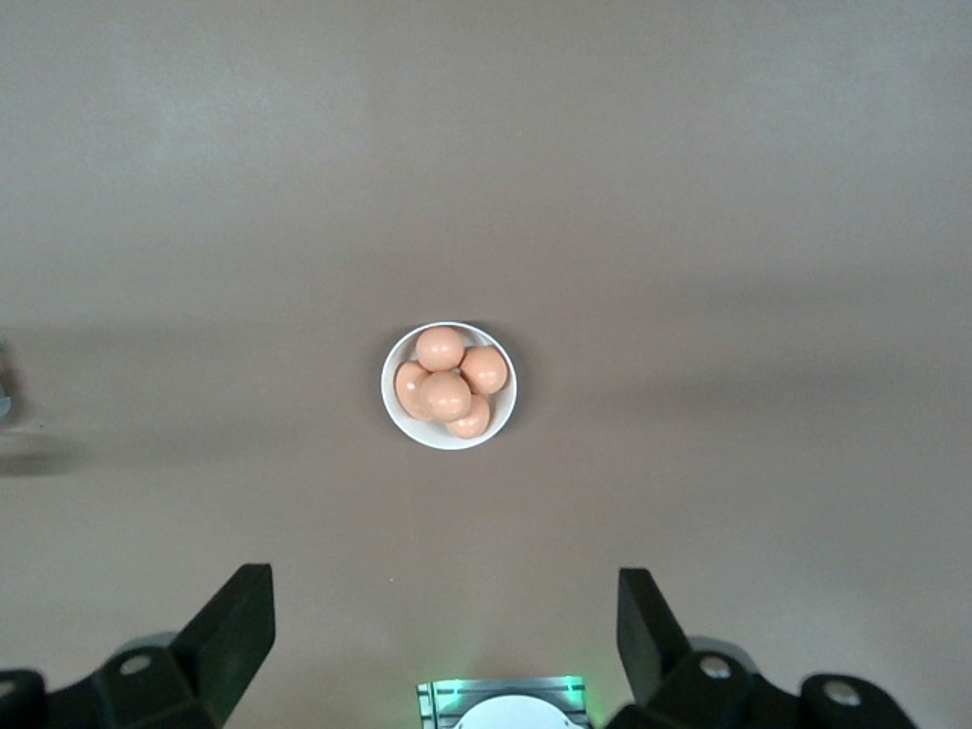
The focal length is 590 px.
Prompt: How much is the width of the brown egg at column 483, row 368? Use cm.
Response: 3.7 cm

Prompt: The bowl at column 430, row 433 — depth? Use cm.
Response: 54.6 cm

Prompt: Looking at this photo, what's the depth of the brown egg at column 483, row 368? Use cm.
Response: 51.2 cm

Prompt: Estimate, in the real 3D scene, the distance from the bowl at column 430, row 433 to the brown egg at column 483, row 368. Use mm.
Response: 85 mm

